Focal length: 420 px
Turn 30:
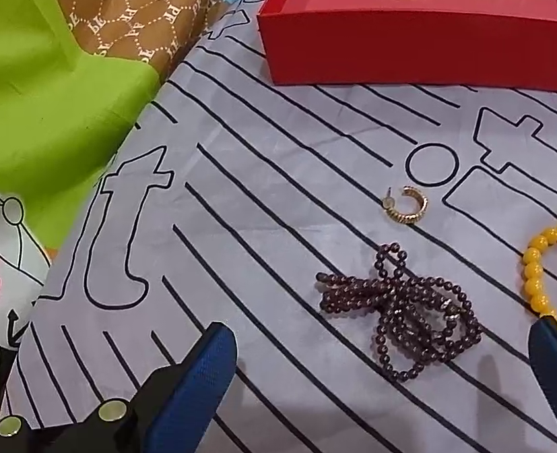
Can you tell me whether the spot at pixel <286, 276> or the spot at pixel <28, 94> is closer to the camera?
spot at pixel <286, 276>
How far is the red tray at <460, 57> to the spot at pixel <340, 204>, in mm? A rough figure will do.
104
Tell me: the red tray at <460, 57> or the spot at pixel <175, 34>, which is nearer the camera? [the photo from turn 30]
red tray at <460, 57>
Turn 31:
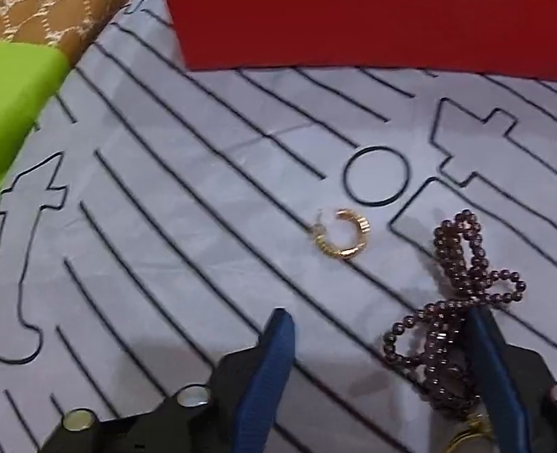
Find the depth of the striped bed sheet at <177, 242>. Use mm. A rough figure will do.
148
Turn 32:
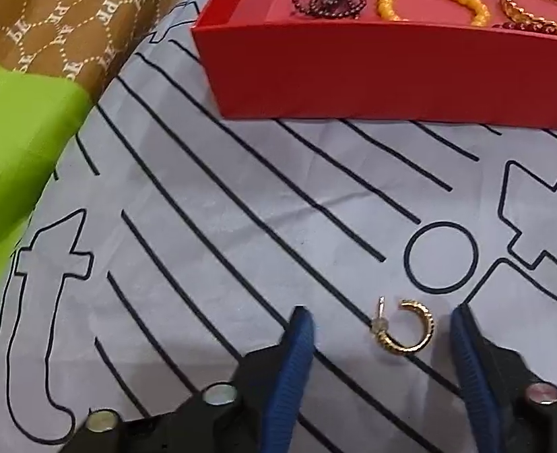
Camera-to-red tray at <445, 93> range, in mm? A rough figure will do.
141
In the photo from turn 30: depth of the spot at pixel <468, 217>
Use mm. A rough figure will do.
164
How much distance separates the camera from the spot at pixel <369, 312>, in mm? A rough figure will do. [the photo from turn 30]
153
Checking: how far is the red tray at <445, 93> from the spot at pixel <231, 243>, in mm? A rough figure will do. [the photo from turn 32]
97
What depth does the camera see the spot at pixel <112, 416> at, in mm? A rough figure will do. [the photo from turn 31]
122
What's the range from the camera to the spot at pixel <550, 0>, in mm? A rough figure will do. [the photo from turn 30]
253
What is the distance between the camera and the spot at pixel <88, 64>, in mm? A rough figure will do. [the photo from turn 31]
209
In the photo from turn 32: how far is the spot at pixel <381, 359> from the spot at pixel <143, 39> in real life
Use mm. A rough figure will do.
228
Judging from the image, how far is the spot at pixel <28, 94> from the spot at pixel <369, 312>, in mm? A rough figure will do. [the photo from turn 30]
244
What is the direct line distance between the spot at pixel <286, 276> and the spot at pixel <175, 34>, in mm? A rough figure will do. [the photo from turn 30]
227
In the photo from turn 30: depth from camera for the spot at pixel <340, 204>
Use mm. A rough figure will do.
183
